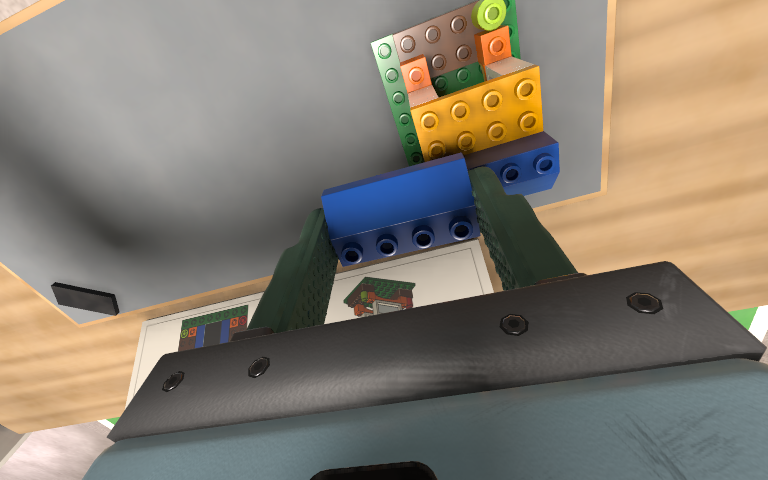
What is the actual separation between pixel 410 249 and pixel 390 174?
3.4 cm

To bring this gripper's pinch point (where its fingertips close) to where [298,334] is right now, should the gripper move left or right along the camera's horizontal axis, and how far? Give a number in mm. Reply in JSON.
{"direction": "left", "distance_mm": 26}

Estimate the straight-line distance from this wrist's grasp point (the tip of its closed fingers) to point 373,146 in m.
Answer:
0.134

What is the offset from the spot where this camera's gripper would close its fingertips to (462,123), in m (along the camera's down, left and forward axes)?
(-0.046, -0.034, 0.018)

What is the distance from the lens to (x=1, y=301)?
404 mm

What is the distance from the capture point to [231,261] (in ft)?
1.129

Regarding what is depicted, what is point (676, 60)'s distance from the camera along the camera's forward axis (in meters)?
0.236

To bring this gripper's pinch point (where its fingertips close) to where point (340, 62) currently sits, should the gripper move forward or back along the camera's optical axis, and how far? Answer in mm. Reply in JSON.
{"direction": "forward", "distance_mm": 83}

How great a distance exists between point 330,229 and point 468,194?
6.0cm

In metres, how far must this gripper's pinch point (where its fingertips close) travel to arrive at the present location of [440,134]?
0.052

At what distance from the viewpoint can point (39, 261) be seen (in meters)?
0.353

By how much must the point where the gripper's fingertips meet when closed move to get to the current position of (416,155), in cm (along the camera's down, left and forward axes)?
(-5.3, -1.9, 11.0)

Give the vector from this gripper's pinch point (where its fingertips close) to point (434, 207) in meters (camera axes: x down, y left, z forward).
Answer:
(0.002, -0.013, -0.017)

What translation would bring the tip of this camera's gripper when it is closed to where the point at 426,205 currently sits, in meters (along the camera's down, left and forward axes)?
(0.001, -0.010, -0.017)

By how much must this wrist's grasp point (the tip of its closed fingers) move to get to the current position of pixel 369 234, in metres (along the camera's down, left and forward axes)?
(0.013, 0.014, -0.012)

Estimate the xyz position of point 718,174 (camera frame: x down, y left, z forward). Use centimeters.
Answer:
(-5.7, -29.1, 28.3)

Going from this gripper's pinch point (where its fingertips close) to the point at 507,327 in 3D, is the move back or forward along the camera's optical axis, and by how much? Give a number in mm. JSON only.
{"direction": "back", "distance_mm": 95}

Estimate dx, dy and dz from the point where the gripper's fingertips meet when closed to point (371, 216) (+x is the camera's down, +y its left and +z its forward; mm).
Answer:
(5, 13, -13)

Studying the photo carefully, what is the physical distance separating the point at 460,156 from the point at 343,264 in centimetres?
7.0

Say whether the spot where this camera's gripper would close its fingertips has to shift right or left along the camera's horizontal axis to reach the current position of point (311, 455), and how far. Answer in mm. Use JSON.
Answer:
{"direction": "left", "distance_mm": 18}
